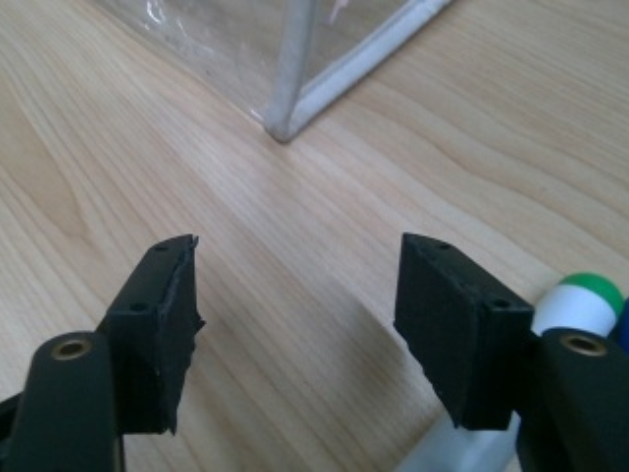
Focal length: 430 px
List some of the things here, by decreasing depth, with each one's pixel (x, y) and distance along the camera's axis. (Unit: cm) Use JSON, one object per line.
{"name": "clear plastic pouch", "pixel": [282, 61], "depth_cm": 15.9}
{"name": "white marker green cap", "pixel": [586, 301], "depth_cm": 10.8}

